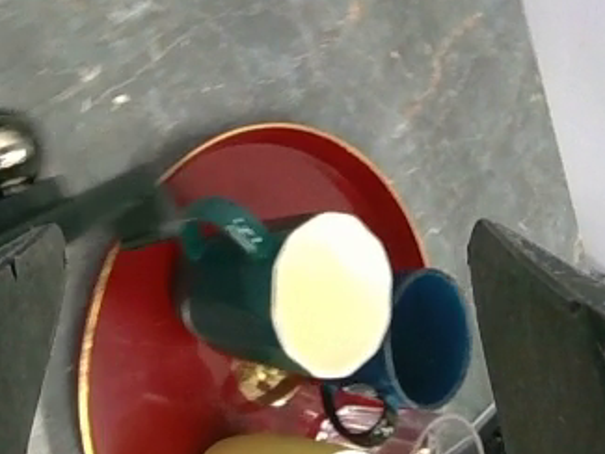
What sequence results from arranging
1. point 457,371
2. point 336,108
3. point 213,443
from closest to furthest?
point 213,443 → point 457,371 → point 336,108

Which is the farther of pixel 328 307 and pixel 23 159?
pixel 328 307

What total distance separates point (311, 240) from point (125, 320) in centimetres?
12.4

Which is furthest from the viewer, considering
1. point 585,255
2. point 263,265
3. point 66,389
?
point 585,255

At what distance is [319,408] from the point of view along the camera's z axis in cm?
52.9

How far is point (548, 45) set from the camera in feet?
2.57

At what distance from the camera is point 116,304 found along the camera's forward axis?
412 mm

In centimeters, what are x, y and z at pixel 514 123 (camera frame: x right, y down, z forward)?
(21.2, -10.4, 73.1)

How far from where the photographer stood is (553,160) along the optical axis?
0.78 meters

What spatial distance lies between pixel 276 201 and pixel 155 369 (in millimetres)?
139

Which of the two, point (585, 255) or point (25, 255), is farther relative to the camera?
point (585, 255)

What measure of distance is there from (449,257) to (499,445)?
0.16 metres

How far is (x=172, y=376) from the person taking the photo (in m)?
0.44

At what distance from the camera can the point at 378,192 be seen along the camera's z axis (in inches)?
21.73

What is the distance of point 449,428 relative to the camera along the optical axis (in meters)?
0.50

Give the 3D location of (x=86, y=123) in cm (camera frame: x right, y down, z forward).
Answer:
(-12.4, -5.9, 41.1)

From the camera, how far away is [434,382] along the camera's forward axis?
1.637ft

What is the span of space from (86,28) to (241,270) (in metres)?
0.17

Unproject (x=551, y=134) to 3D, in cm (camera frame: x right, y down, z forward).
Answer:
(26.6, -9.9, 78.2)

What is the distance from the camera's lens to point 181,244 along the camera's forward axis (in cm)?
40.9

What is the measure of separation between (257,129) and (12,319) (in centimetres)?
35.5

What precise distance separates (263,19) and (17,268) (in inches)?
16.31

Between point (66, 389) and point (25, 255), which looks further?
point (66, 389)
